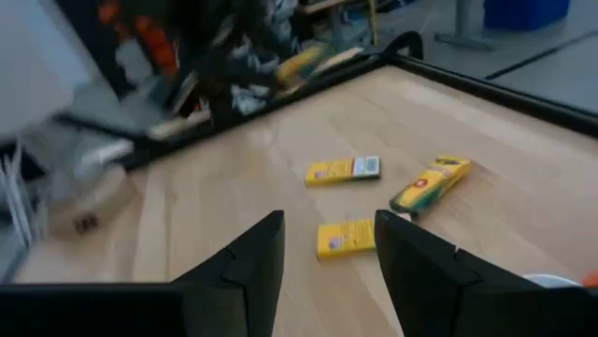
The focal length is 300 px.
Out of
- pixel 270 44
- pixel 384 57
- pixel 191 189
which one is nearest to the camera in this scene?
pixel 270 44

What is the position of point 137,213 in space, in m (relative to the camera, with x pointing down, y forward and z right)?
(0.067, 0.462, -0.250)

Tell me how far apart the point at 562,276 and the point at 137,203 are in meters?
0.532

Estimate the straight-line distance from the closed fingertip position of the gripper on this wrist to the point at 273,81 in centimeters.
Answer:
19.2

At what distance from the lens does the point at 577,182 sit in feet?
0.949

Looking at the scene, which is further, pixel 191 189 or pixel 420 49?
pixel 420 49

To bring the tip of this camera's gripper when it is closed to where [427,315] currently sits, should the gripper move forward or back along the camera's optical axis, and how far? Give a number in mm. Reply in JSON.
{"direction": "back", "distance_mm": 39}

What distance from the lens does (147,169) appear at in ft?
1.880

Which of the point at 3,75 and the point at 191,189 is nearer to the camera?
the point at 3,75

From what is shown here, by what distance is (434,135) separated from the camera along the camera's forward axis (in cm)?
41.0

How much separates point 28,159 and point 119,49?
7.369ft

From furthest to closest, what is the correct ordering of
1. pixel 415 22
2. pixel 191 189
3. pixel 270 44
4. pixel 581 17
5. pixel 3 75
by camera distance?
pixel 415 22 → pixel 581 17 → pixel 191 189 → pixel 3 75 → pixel 270 44

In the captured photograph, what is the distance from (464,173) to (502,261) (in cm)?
10.7

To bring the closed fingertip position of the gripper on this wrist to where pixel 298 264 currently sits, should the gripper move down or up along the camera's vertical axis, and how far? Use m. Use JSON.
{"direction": "down", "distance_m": 0.076}

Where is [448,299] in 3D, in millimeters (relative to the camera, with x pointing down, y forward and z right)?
(27, 62, 31)

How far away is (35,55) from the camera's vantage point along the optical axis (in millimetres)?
386

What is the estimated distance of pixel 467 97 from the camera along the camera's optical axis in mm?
463

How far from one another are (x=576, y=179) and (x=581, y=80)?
7.228 feet

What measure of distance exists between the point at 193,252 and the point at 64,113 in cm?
34.9

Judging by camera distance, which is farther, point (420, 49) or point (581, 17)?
point (581, 17)

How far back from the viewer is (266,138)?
542 millimetres

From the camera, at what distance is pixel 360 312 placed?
9.82 inches

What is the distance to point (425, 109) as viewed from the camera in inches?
18.51

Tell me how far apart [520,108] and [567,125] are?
0.060 metres

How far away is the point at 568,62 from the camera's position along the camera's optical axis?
2.039m

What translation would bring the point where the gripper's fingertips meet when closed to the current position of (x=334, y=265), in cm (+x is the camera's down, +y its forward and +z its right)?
(7.3, 18.3, 2.3)

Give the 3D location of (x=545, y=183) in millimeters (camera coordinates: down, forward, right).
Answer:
(12, 299, 245)
